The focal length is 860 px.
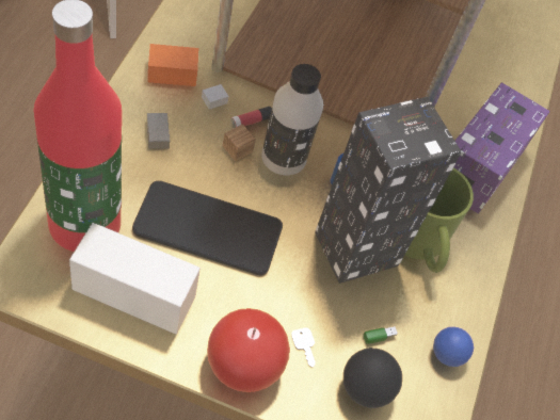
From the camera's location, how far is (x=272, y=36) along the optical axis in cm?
108.3

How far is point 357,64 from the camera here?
1080 mm

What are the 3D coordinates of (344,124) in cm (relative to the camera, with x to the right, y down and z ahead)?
(7.6, -10.2, 103.1)

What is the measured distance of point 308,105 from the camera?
888 mm

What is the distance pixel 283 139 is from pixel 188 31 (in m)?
0.241

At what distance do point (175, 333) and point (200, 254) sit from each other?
0.092 metres

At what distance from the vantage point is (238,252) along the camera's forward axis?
0.902 meters

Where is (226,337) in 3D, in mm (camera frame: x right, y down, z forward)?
(-49, 116, 783)

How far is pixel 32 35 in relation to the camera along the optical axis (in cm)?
203.6

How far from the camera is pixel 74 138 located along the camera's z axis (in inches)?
28.51

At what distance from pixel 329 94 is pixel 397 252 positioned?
243mm

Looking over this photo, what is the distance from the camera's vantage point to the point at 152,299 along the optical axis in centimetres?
80.6

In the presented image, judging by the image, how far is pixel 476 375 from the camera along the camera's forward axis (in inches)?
34.51

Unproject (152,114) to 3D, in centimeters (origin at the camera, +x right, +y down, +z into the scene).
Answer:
(-14.6, -10.9, 97.4)

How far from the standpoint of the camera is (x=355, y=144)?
0.791 metres
